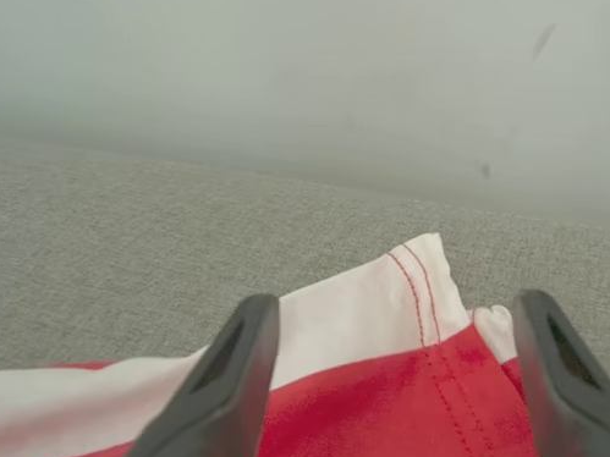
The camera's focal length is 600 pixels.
Estimate the camera's range to the spot at pixel [465, 82]. Give it in metres. No need to be exact. around 0.33 m
Estimate the camera's range to the spot at pixel [474, 75]. Give it in metres. No need to be exact. around 0.33 m
Estimate the camera's range to the spot at pixel [544, 127]. Give it in metres. No need to be exact. around 0.32 m
Estimate the camera's range to the spot at pixel [327, 168]. Give it in metres. No need to be exact. around 0.42 m
